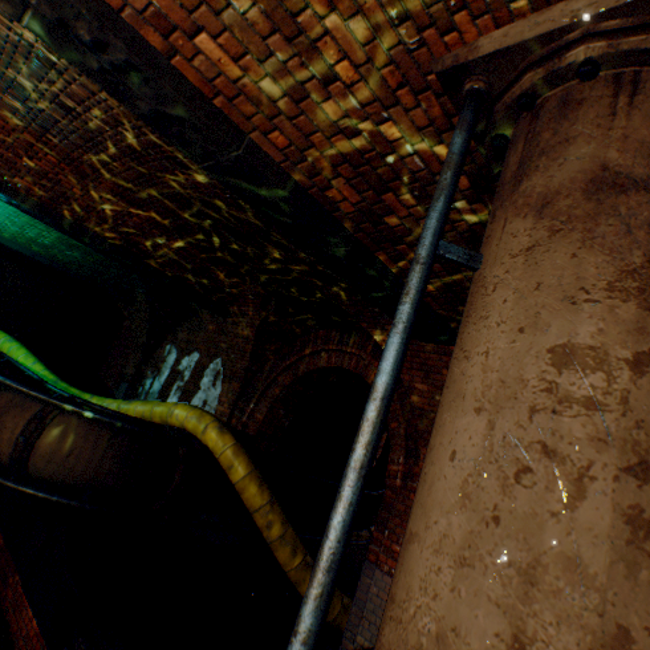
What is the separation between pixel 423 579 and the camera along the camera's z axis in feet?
4.66

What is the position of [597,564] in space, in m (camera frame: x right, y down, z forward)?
(0.73, 0.63, 1.16)

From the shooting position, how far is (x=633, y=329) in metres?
1.32

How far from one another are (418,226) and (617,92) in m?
1.85

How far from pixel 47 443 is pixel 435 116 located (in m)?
6.24

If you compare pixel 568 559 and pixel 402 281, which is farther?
pixel 402 281

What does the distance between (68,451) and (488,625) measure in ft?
20.3

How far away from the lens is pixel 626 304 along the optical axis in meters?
1.34

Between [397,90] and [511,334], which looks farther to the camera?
[397,90]

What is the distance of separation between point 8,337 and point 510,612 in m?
12.6

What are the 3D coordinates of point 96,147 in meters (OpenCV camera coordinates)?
(-2.53, -1.99, 4.68)

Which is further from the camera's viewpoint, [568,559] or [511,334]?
[511,334]

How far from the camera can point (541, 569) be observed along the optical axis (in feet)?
3.94

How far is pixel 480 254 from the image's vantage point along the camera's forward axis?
186 centimetres

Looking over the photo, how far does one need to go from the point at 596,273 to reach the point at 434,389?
4.42 m

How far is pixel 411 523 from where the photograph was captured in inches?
63.3

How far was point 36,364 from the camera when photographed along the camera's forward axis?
33.0 feet

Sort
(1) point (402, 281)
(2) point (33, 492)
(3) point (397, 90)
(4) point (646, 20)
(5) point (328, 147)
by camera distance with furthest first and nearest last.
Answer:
1. (2) point (33, 492)
2. (1) point (402, 281)
3. (5) point (328, 147)
4. (3) point (397, 90)
5. (4) point (646, 20)

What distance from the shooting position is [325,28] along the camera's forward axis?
208cm

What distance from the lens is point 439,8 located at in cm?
186

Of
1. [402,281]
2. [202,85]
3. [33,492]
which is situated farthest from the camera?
[33,492]

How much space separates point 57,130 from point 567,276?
5307 mm

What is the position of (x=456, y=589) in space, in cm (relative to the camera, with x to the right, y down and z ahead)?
(40, 78, 131)
